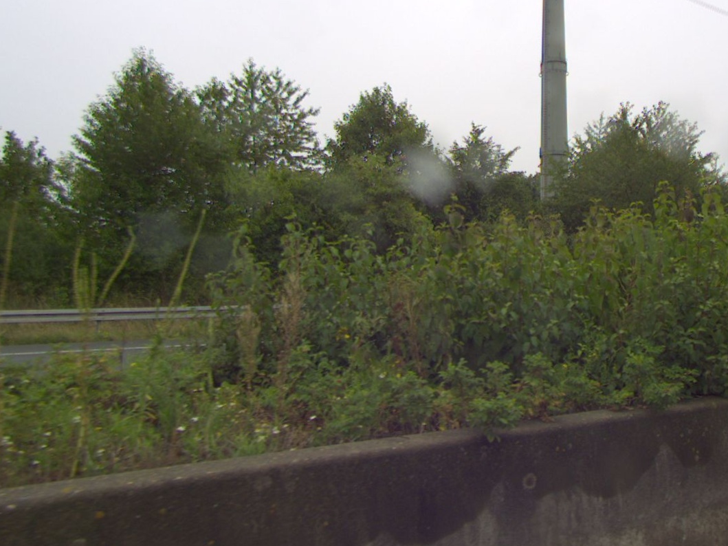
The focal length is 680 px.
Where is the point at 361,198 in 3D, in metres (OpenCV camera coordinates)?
(-0.03, -2.61, 24.80)

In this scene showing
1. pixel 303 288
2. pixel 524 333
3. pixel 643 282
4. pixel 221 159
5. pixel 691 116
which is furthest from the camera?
pixel 691 116

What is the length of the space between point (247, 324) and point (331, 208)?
67.3ft

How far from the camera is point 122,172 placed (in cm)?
2277

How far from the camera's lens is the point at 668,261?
4.11 metres

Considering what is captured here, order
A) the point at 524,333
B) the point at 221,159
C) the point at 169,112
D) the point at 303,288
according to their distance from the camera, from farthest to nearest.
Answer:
the point at 221,159 > the point at 169,112 > the point at 303,288 > the point at 524,333

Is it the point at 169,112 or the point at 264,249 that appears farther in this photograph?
the point at 264,249

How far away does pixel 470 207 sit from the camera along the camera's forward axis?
3553 centimetres

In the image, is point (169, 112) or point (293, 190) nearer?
point (169, 112)

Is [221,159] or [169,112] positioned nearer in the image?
[169,112]

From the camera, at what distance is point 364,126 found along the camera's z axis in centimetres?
3547

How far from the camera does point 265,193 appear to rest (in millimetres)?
24850

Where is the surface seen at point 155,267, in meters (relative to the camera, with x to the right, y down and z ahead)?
(-6.72, -0.20, 23.20)

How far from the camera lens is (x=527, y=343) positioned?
343 cm

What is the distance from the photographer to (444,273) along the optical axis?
142 inches

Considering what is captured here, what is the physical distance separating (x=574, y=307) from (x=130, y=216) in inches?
840

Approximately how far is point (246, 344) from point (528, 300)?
1.76m

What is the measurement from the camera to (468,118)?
36468 millimetres

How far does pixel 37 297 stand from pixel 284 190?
8027mm

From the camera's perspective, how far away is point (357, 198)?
81.9 feet

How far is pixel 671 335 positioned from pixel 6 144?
27.3 meters

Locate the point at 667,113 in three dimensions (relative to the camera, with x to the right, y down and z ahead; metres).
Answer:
(14.67, -7.44, 30.99)

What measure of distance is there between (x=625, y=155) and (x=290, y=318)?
3086 cm
